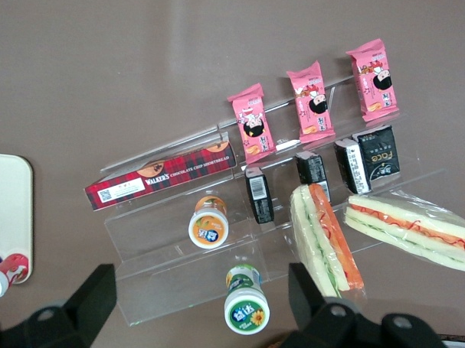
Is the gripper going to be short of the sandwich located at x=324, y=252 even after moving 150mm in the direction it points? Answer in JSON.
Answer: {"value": true}
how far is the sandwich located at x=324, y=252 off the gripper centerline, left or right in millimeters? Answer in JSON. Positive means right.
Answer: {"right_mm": 131}
